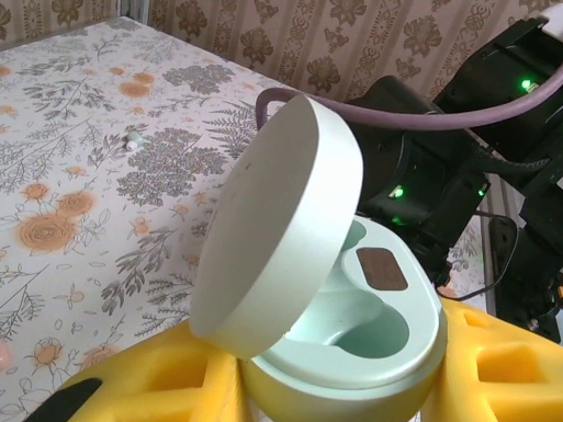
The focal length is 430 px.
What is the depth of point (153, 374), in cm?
6.6
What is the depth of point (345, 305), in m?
0.078
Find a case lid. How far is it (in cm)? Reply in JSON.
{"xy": [281, 218], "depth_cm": 6.3}
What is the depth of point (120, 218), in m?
0.417
